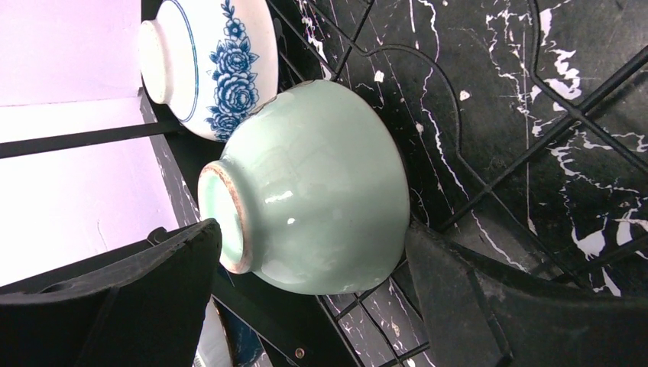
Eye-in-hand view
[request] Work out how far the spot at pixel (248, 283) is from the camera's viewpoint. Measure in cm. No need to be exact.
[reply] approximately 21 cm
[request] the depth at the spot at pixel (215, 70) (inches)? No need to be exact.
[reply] approximately 7 in
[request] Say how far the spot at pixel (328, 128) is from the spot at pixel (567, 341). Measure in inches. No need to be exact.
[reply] approximately 4 in
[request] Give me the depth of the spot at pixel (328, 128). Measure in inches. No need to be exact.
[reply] approximately 5 in
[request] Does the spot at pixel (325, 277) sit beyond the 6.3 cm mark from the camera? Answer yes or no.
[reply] yes
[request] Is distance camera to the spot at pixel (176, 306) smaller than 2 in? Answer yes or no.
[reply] no
